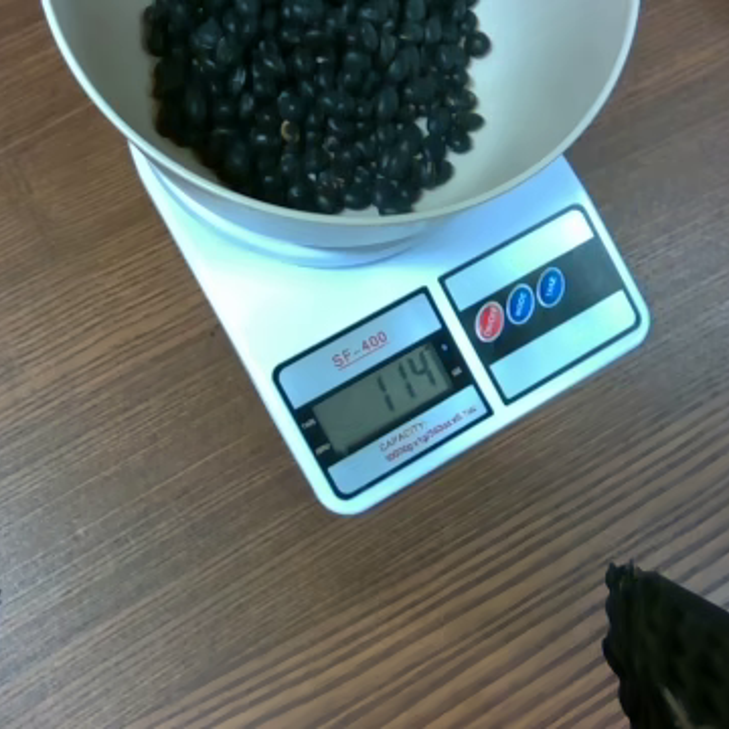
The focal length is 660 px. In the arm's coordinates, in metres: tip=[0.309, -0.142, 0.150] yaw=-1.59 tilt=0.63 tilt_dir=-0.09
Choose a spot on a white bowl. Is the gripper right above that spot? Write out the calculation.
White bowl: at (545, 77)
Spot straight below the gripper: (290, 523)
Gap right in the picture ≈ 0.079 m
Gap up in the picture ≈ 0.148 m
Picture right, in the arm's axes = (cos(yaw), sin(yaw)) = (cos(-1.59), sin(-1.59)) = (-0.019, -1.000)
Picture up, in the arm's axes = (-sin(yaw), cos(yaw)) = (1.000, -0.019)
Move = gap right × picture right + gap up × picture up = 0.079 × (-0.019, -1.000) + 0.148 × (1.000, -0.019) = (0.146, -0.082) m
New position = tip + move = (0.309, -0.142) + (0.146, -0.082) = (0.455, -0.224) m
Length of the move = √(0.146² + (-0.082)²) = 0.167 m
Lined up (within 0.02 m)? 0.167 ≥ 0.02, so no
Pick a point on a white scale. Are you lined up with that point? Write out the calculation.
White scale: at (406, 351)
Spot straight below the gripper: (290, 523)
Gap right in the picture ≈ 0.042 m
Gap up in the picture ≈ 0.065 m
Picture right, in the arm's axes = (cos(yaw), sin(yaw)) = (cos(-1.59), sin(-1.59)) = (-0.019, -1.000)
Picture up, in the arm's axes = (-sin(yaw), cos(yaw)) = (1.000, -0.019)
Move = gap right × picture right + gap up × picture up = 0.042 × (-0.019, -1.000) + 0.065 × (1.000, -0.019) = (0.064, -0.043) m
New position = tip + move = (0.309, -0.142) + (0.064, -0.043) = (0.373, -0.185) m
Length of the move = √(0.064² + (-0.043)²) = 0.077 m
Lined up (within 0.02 m)? 0.077 ≥ 0.02, so no
